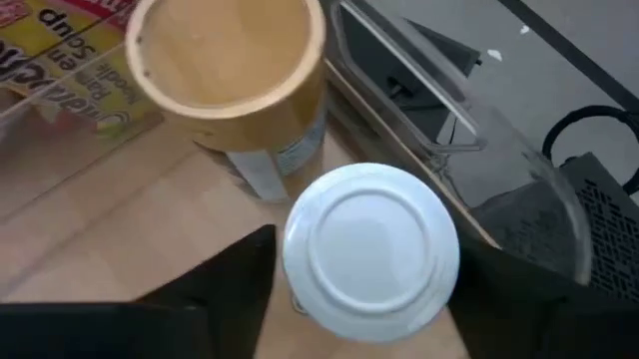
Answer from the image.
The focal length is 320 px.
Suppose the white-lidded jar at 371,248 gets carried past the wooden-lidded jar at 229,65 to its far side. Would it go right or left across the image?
Left.
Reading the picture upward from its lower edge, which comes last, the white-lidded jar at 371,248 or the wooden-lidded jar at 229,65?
The wooden-lidded jar.
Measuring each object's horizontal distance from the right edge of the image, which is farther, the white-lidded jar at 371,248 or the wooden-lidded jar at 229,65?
The wooden-lidded jar.
